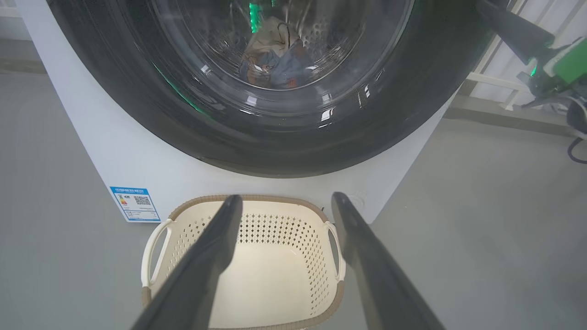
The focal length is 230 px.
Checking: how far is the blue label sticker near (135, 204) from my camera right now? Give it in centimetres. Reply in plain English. Measured from the camera, the blue label sticker near (135, 204) is 42.3 centimetres away.
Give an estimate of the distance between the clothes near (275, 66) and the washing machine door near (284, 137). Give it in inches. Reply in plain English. Taking depth into account, the clothes near (275, 66) and the washing machine door near (284, 137) are 6.2 inches apart.
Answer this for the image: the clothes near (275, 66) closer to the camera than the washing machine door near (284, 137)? no
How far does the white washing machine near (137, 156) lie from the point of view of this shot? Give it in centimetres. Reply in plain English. The estimated depth of the white washing machine near (137, 156) from the camera is 35.0 centimetres.
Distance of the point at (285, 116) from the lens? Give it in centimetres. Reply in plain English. The estimated depth of the point at (285, 116) from the camera is 33.9 centimetres.
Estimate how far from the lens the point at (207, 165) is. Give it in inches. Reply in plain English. From where the picture was taken, the point at (207, 165) is about 14.9 inches away.
